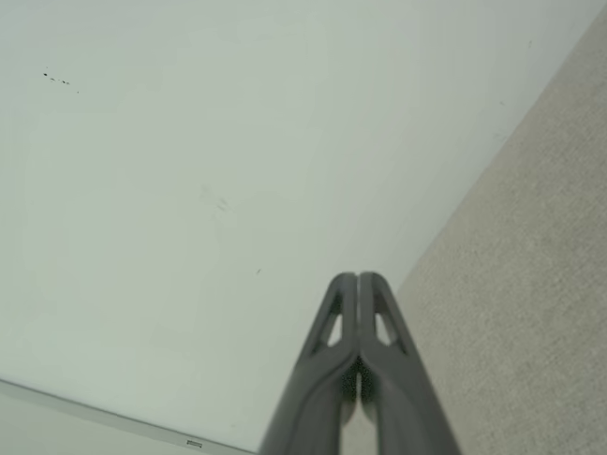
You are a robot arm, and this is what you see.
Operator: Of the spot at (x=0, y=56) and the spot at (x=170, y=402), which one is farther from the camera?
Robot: The spot at (x=170, y=402), I'd say.
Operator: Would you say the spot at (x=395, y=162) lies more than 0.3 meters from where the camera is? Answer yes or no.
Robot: Yes
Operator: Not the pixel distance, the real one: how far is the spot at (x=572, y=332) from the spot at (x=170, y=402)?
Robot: I'd say 0.990 meters.
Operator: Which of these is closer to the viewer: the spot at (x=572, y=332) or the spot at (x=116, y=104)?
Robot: The nearer one is the spot at (x=572, y=332).
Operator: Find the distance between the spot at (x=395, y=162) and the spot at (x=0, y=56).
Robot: 0.546 meters or so.
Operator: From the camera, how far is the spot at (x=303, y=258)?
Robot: 0.747 meters or so.
